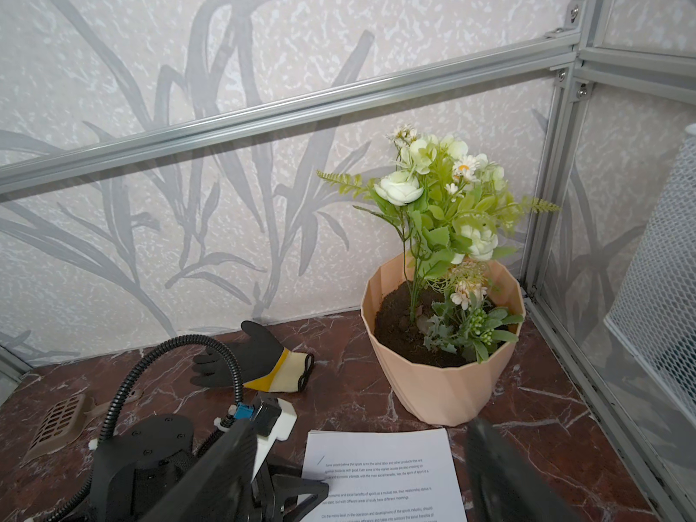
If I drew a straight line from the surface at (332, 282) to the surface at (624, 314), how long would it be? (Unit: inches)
Roughly 18.6 inches.
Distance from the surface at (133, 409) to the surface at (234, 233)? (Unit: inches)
Roughly 14.5 inches.
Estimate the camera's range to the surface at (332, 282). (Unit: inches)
Roughly 25.0 inches.
